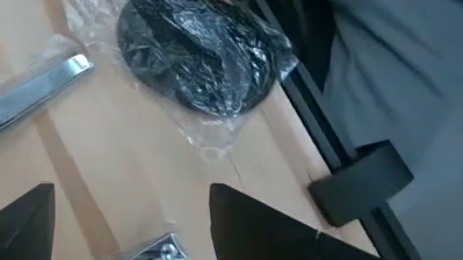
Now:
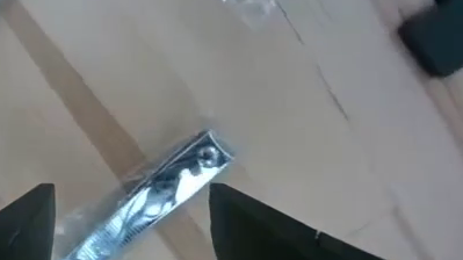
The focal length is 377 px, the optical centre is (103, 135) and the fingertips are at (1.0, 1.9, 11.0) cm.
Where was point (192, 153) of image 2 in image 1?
[156, 248]
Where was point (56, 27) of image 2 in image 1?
[71, 139]
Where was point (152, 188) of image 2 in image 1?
out of view
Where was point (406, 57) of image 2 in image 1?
[314, 208]
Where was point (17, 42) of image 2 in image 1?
[41, 145]
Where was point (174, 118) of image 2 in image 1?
[146, 222]
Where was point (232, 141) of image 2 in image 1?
[188, 245]
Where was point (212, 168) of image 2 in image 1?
out of view
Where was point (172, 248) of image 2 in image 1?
out of view
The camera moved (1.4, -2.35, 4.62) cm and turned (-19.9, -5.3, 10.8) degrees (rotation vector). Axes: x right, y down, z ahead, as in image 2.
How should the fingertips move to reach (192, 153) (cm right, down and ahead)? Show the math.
Same point in image 1: (156, 248)
Lens distortion: small
With the camera's turn undone = (156, 248) rotated by (19.9, 5.3, -10.8) degrees = (197, 100)
Parallax in y = 100 - 153 = -53 px
Pixels from centre = 100 - 135 = -35 px
Depth = (focal length * move down - pixels from centre * move ahead) / parallax = (377 * (-2.35) - (-35) * 4.62) / (-53) = (-885.95 - (-161.7)) / (-53) = -724.25 / (-53) = 13.7 cm
Right of the camera = (x - centre x) * depth / focal length = (192 - 103) * 13.7 / 377 = 3.2 cm
Down from the camera = (y - centre y) * depth / focal length = (153 - 135) * 13.7 / 377 = 0.7 cm
From the fingertips = (right, down, depth) - fingertips = (3.2, 0.7, 13.7) - (1.0, 1.9, 11.0) = (2.2, -1.2, 2.7) cm
Between the fingers? no
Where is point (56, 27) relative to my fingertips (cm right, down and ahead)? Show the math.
Same point in image 1: (71, 139)
Lens distortion: small
With the camera's turn undone = (71, 139) rotated by (19.9, 5.3, -10.8) degrees = (94, 7)
Parallax in x = 94 - 56 = 38 px
Pixels from centre = 94 - 103 = -9 px
Depth = (focal length * move right - pixels from centre * move ahead) / parallax = (377 * 1.4 - (-9) * 4.62) / 38 = (527.8 - (-41.58)) / 38 = 569.38 / 38 = 15.0 cm
Right of the camera = (x - centre x) * depth / focal length = (56 - 103) * 15.0 / 377 = -1.9 cm
Down from the camera = (y - centre y) * depth / focal length = (27 - 135) * 15.0 / 377 = -4.3 cm
From the fingertips = (right, down, depth) - fingertips = (-1.9, -4.3, 15.0) - (1.0, 1.9, 11.0) = (-2.9, -6.2, 4.0) cm
Between the fingers? no
